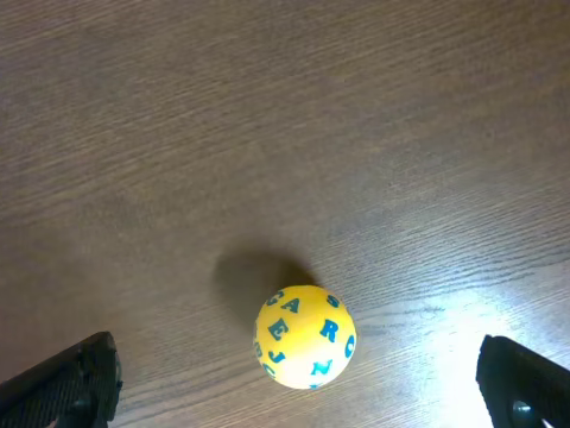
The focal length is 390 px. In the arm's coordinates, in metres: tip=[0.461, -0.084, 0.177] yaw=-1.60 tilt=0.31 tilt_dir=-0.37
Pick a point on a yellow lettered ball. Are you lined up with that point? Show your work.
Yellow lettered ball: at (304, 332)
Where the gripper would land: (276, 227)
Gap right in the picture: about 0.015 m
Gap up in the picture: about -0.054 m
Picture right, in the arm's axes = (cos(yaw), sin(yaw)) = (cos(-1.60), sin(-1.60)) = (-0.029, -1.000)
Picture up, in the arm's axes = (-sin(yaw), cos(yaw)) = (1.000, -0.029)
Move = gap right * picture right + gap up * picture up = 0.015 * (-0.029, -1.000) + (-0.054) * (1.000, -0.029) = (-0.054, -0.013) m
New position = tip + move = (0.461, -0.084) + (-0.054, -0.013) = (0.407, -0.097) m
Length of the move = sqrt((-0.054)^2 + (-0.013)^2) = 0.056 m
Lined up (within 0.02 m)? 0.056 >= 0.02, so no
